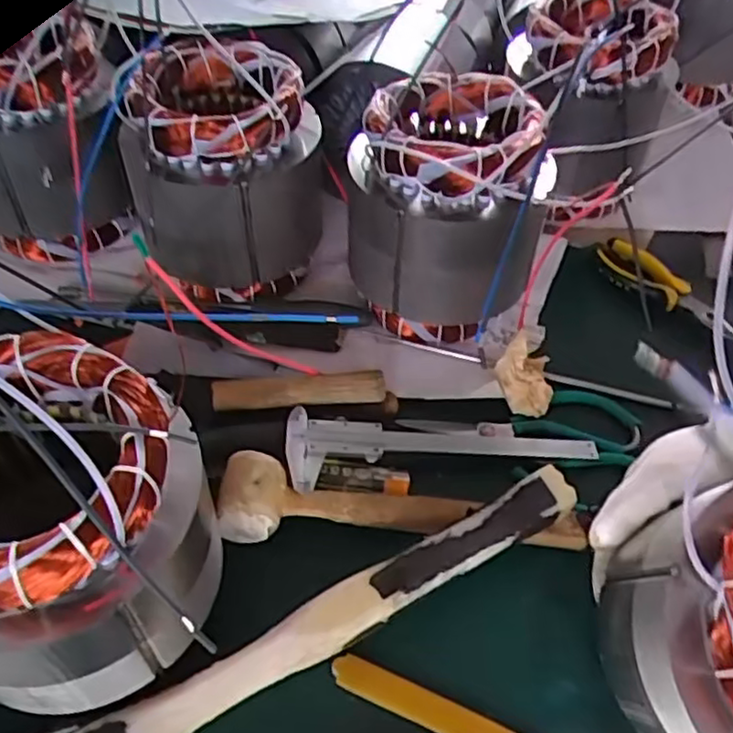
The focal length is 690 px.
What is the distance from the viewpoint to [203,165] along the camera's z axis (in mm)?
507

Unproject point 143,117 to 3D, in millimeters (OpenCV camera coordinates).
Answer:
(-161, -180, 496)

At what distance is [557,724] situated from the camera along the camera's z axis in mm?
405

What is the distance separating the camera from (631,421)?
0.544 meters

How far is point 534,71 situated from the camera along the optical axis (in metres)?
0.654

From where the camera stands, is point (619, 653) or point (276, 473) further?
point (276, 473)

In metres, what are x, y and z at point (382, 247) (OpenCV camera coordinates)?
(0.012, -0.090, 0.516)

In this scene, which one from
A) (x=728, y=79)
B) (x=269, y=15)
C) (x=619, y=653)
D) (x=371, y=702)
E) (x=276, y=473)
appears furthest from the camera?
(x=728, y=79)

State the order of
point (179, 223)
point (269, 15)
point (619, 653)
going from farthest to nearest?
point (269, 15) → point (179, 223) → point (619, 653)

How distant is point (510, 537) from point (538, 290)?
272 mm

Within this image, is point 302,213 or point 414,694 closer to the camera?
point 414,694

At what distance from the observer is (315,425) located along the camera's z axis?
49.5 centimetres

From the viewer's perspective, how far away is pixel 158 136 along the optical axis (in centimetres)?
48.9

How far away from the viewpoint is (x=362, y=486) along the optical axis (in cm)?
48.8

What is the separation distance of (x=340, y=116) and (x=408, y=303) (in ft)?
0.715

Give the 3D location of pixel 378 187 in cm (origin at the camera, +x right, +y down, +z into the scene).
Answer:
(0.9, -13.6, 52.3)

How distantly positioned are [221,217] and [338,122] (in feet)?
0.615

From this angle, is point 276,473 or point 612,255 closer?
point 276,473

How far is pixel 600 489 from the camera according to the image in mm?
503

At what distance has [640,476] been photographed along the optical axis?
0.384 meters

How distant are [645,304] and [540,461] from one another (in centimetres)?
21.6

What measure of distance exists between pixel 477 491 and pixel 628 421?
5.51 inches

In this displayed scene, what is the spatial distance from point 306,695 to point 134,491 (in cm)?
18.7
